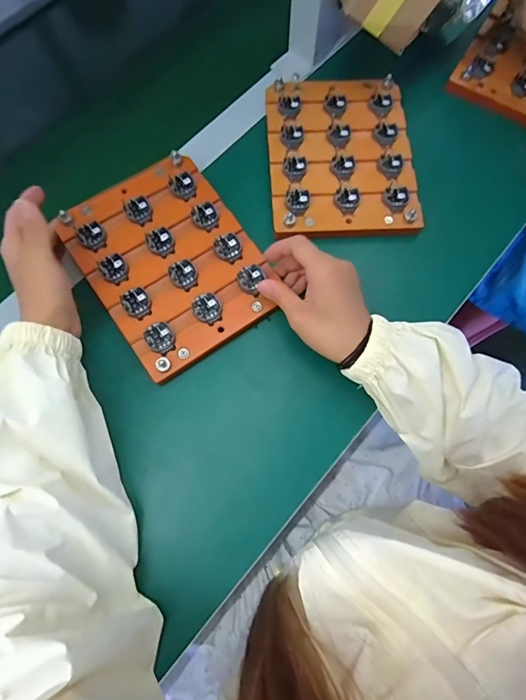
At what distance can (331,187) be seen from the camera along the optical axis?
0.42 meters

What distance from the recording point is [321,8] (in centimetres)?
42.8

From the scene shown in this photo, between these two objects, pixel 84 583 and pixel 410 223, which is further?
pixel 410 223

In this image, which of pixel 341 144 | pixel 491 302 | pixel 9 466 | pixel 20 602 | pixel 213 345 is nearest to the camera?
pixel 20 602

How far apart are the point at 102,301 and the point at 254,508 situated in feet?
0.76

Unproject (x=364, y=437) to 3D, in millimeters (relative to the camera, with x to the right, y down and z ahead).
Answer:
(122, 104, 492)

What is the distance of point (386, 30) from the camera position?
40.3 centimetres

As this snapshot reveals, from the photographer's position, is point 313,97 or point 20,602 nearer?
point 20,602

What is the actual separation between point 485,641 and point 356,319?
0.710 feet

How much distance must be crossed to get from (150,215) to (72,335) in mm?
141

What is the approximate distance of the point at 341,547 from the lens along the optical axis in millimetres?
263

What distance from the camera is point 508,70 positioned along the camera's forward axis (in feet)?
1.54

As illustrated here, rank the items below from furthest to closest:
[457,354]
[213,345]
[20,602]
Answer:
[213,345] > [457,354] > [20,602]

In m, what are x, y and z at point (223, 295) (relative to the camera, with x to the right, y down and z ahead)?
(-0.037, -0.051, 0.385)

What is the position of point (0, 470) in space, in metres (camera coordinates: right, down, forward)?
(-0.175, 0.081, 0.275)

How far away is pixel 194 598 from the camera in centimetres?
33.4

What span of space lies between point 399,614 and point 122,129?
86.0cm

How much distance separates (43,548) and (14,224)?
0.24m

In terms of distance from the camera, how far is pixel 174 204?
0.40 meters

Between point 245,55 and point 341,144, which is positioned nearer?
point 341,144

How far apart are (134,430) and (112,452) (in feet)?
0.08

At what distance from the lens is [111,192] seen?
40.2 centimetres

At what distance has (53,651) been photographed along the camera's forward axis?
0.737 ft
